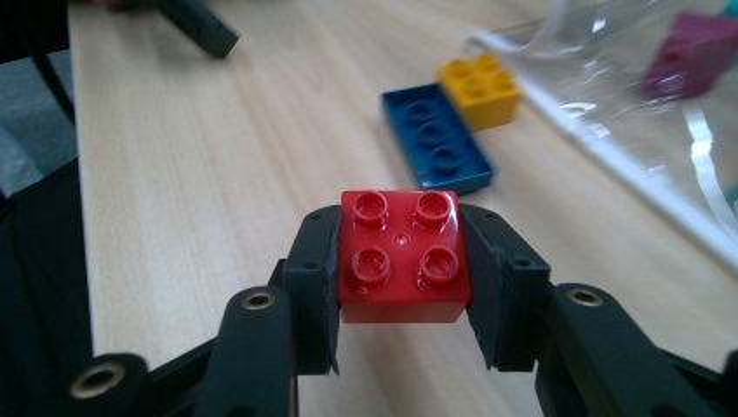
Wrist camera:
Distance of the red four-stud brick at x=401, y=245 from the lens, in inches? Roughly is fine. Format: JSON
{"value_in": 4}
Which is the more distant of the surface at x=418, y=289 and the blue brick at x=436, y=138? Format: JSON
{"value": "blue brick at x=436, y=138"}
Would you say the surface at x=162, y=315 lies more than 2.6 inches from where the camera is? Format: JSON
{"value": true}
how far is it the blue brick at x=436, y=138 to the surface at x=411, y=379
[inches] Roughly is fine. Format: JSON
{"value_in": 4}
